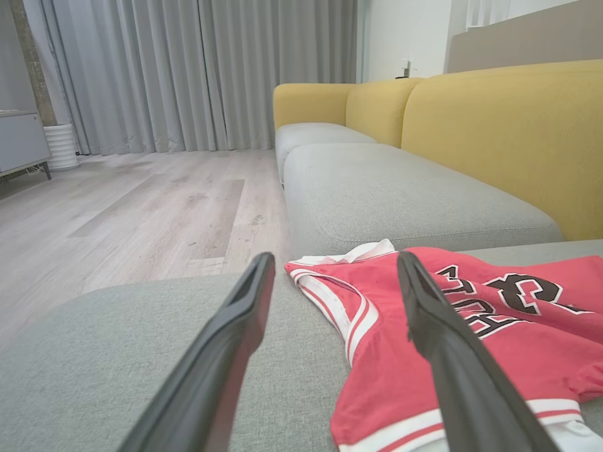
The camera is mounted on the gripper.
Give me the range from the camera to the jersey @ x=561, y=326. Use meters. 0.234 m.
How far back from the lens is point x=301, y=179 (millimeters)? 980 mm.
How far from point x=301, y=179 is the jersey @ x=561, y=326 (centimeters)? 81.2 cm.
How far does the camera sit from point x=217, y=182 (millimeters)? 2214 mm.
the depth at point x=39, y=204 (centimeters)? 189.9 cm.
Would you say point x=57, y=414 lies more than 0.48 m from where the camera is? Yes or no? No.
